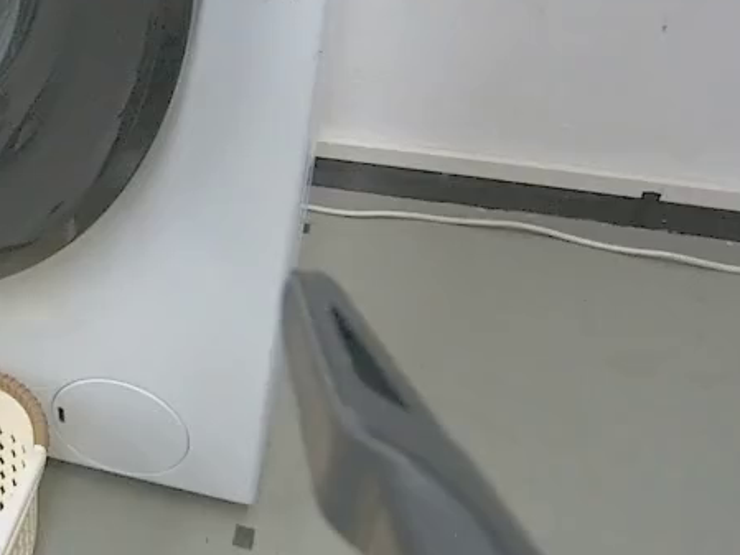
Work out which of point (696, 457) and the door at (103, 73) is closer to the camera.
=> the door at (103, 73)
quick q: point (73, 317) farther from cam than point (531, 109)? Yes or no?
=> no
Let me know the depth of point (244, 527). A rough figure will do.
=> 69 cm
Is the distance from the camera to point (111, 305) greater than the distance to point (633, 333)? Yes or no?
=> no
